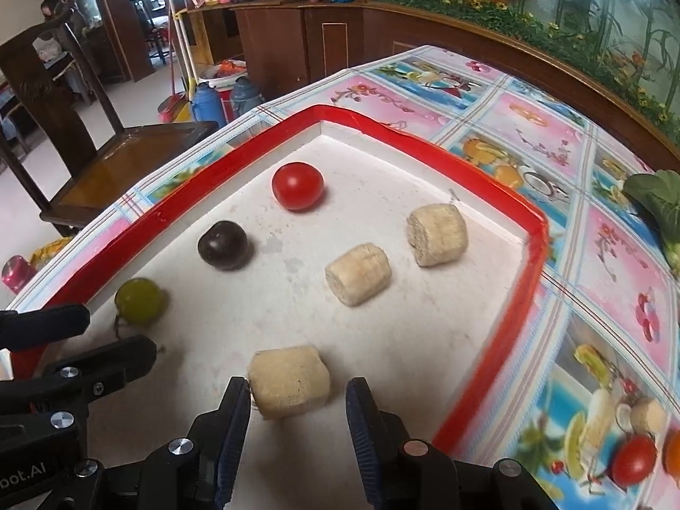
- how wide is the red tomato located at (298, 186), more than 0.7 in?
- yes
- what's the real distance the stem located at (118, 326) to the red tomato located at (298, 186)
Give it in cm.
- Roughly 13.6 cm in a straight line.
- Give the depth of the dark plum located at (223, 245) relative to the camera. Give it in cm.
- Somewhere near 16.9 cm.
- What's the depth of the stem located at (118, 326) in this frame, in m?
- Its depth is about 0.172 m.
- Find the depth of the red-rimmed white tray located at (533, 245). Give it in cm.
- Approximately 15.7 cm.
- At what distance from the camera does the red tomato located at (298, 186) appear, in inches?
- It's about 7.2 in away.
